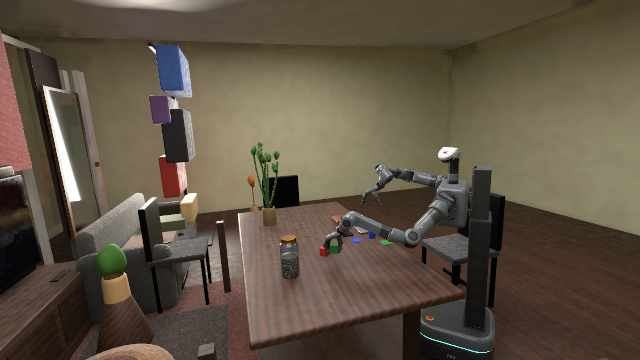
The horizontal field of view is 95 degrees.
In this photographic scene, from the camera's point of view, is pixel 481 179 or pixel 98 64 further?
pixel 98 64

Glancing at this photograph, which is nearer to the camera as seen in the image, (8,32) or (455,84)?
(8,32)

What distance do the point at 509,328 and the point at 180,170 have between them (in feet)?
11.875

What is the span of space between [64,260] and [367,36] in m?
5.540

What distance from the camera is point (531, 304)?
2463 mm

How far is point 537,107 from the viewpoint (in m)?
4.789

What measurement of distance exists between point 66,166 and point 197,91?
2.413 metres

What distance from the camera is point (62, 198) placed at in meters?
3.306

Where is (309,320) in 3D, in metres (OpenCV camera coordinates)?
(-0.044, 0.587, 1.236)

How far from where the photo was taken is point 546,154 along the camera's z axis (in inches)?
185.93

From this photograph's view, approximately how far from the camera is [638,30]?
3.544 m

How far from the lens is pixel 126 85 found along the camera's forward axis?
15.858 ft

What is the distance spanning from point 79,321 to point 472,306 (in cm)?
278.2

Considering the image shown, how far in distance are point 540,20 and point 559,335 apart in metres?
4.716

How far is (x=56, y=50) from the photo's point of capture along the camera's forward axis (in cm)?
450.0

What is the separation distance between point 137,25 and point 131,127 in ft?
5.370

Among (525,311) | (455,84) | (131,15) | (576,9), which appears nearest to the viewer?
(525,311)

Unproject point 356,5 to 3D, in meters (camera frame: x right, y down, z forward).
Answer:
(0.463, -2.216, 3.757)

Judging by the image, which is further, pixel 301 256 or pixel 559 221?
pixel 559 221

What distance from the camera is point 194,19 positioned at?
3998mm

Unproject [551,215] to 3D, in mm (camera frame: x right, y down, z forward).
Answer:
(3582, 549, 4578)

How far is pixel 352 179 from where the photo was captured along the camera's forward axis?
627.6cm

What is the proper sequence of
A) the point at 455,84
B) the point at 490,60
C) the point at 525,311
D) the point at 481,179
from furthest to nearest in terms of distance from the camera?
1. the point at 455,84
2. the point at 490,60
3. the point at 525,311
4. the point at 481,179
